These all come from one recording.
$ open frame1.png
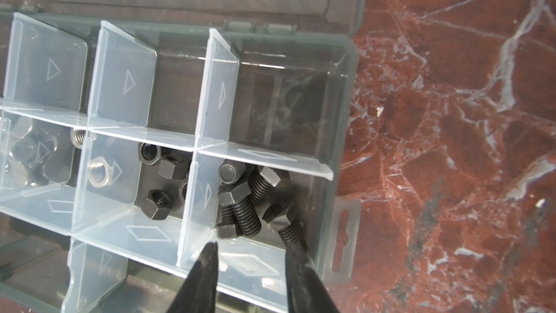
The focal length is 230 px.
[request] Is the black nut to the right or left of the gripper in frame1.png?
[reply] left
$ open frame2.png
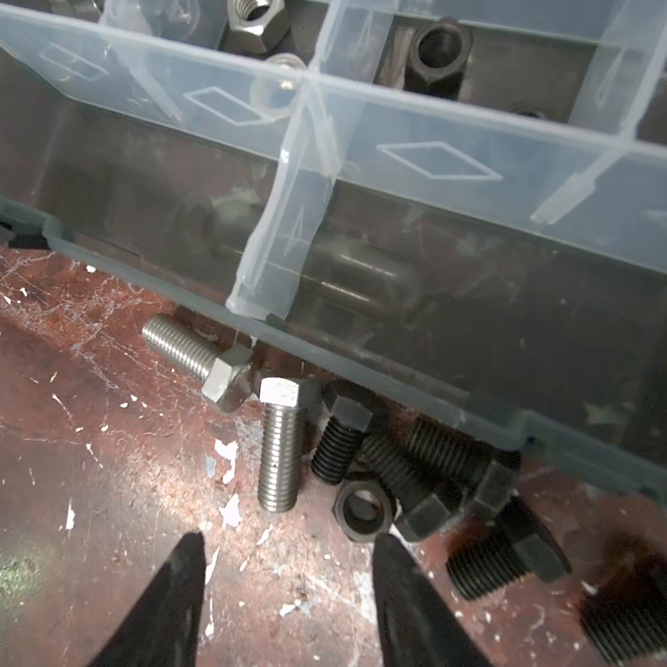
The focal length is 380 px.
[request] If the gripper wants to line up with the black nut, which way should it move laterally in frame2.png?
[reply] right
